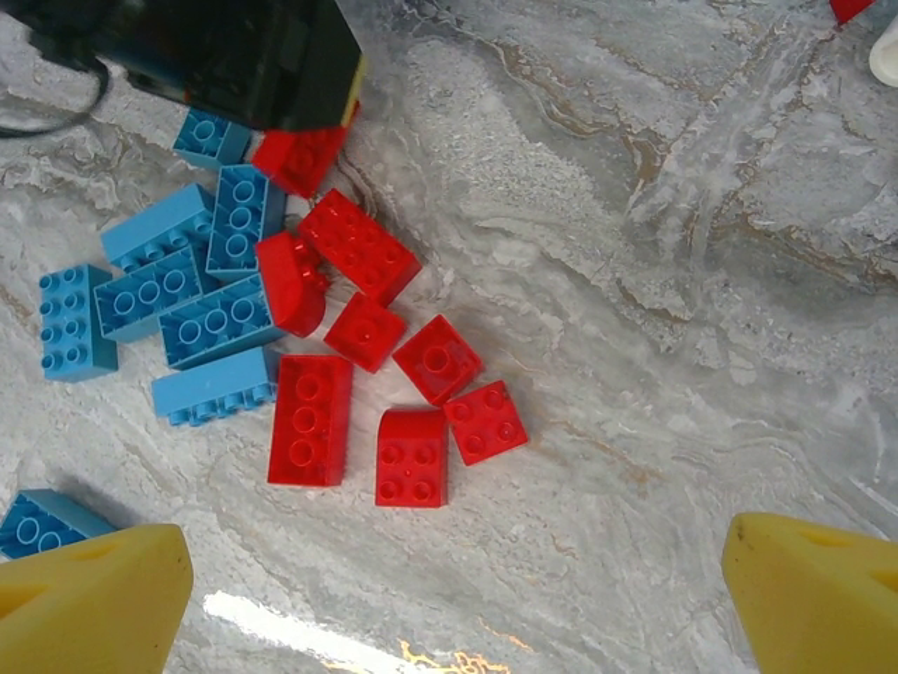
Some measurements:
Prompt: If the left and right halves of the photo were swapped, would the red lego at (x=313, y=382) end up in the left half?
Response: no

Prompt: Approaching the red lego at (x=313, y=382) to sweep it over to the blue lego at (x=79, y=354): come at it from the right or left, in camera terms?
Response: right

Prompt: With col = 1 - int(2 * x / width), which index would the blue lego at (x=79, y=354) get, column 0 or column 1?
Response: column 1

